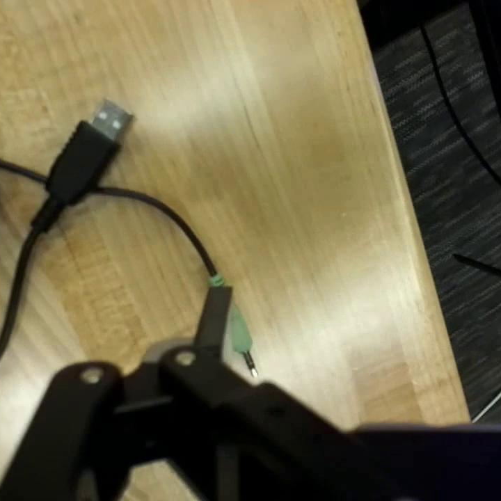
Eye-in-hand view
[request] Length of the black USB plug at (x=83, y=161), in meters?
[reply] 0.056
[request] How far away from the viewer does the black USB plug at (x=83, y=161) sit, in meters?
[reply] 0.188
